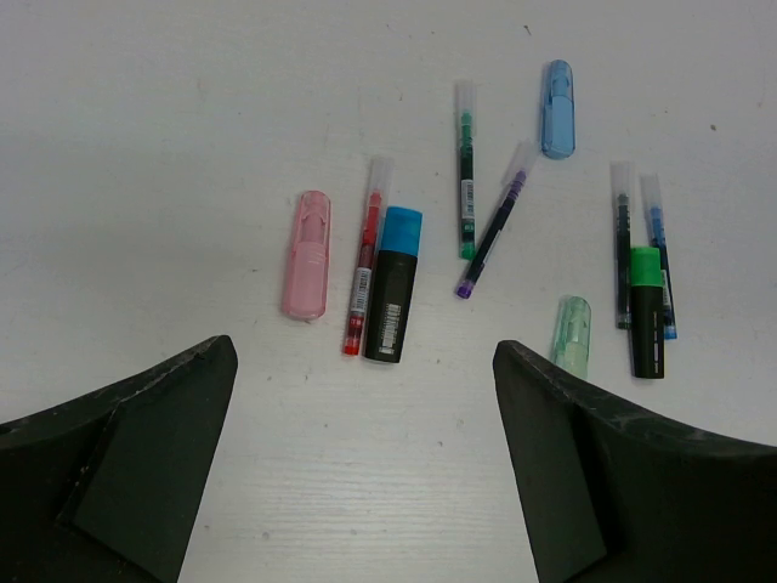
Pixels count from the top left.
Find the true width of the blue-capped marker at (560, 91). Use cm. Digits only. 2.5
What's the distance between the purple pen at (527, 152) and the green pen at (465, 88)? Use cm. Digits only. 7.0
